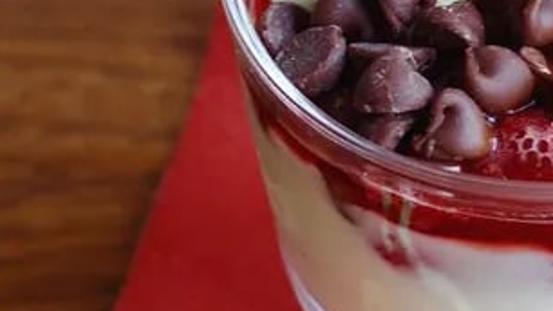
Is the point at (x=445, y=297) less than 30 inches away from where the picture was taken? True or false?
true
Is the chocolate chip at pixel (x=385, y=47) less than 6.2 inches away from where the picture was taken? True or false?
false
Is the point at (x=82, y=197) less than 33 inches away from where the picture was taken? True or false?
true
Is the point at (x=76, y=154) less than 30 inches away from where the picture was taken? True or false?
true
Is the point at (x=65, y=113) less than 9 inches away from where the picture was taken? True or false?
false
